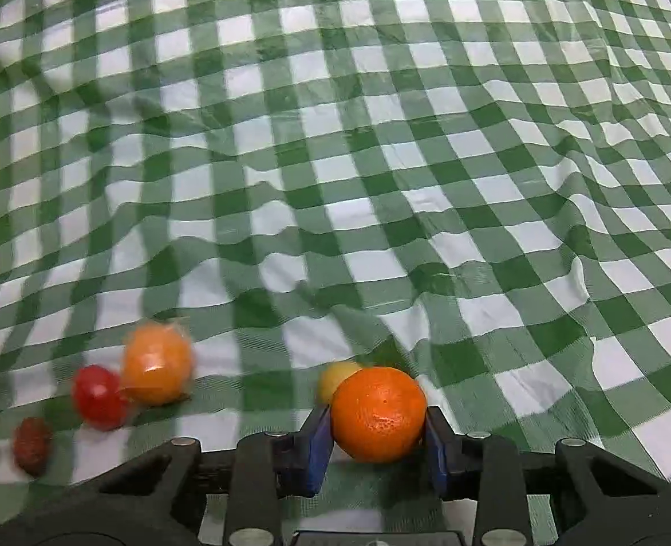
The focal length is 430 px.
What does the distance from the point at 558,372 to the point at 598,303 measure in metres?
0.066

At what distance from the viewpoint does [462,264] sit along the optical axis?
25.9cm

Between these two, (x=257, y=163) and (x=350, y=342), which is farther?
(x=257, y=163)

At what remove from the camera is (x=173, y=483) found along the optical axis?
7.0 centimetres

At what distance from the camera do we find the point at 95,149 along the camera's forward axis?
35.2 centimetres

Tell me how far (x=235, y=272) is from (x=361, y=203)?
0.113 metres

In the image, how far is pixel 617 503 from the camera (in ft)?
0.173

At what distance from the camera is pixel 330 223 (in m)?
0.305

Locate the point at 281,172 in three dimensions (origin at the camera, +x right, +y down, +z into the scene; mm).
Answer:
(-46, -85, 351)

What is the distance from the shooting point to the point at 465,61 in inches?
15.20

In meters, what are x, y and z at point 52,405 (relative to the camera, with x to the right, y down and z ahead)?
(-0.162, 0.069, 0.194)

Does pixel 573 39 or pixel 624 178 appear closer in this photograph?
pixel 624 178

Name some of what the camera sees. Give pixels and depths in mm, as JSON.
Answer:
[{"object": "dimpled orange mandarin", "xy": [378, 414], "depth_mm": 127}]

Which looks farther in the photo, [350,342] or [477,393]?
[350,342]

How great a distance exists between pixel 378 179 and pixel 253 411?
0.711 feet

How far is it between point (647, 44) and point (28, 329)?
0.733 meters

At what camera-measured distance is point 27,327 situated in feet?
0.816

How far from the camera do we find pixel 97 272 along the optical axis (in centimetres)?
28.8
